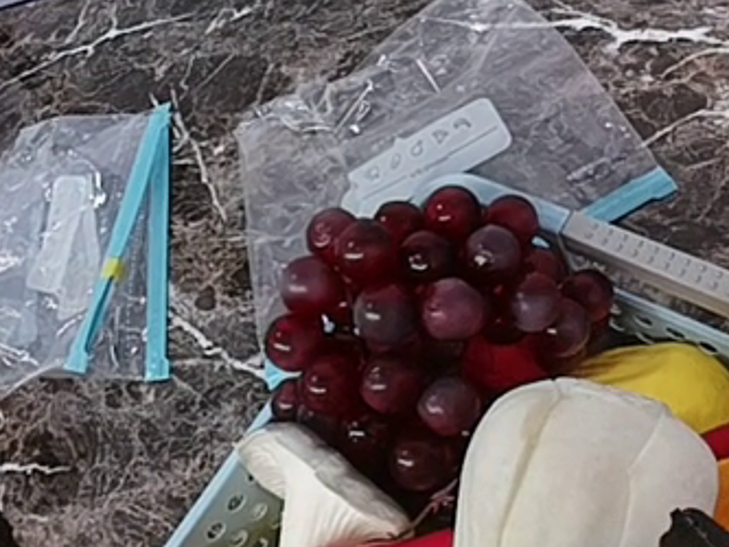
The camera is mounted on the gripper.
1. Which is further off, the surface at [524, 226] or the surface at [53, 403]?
the surface at [53, 403]
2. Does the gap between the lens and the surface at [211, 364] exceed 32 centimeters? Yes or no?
yes
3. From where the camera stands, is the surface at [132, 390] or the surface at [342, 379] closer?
the surface at [342, 379]
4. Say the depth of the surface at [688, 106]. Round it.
approx. 37 centimeters
